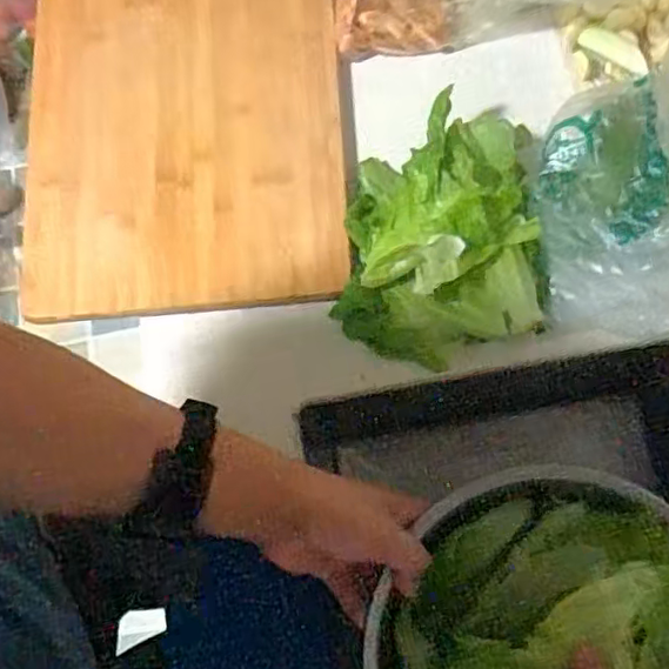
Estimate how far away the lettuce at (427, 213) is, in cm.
58.3
